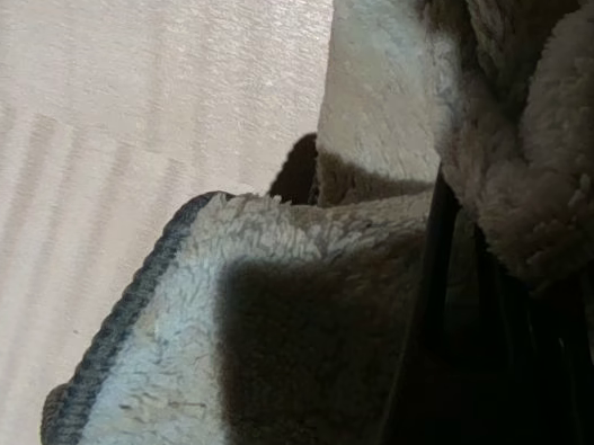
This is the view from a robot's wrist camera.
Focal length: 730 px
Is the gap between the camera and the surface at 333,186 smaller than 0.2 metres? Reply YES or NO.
YES
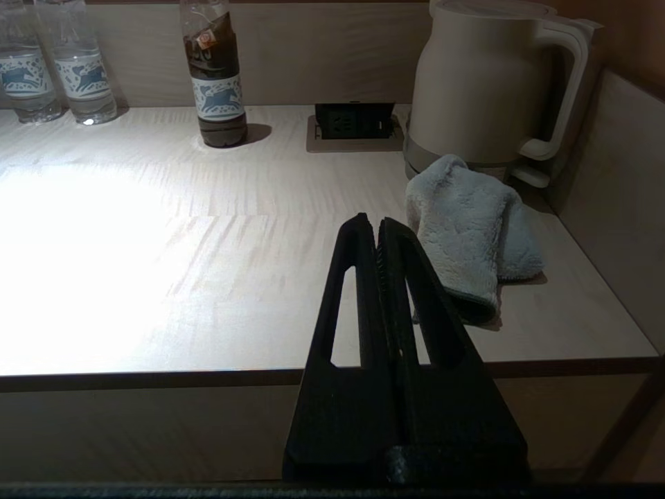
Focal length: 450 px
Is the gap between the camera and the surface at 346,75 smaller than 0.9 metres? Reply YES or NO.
YES
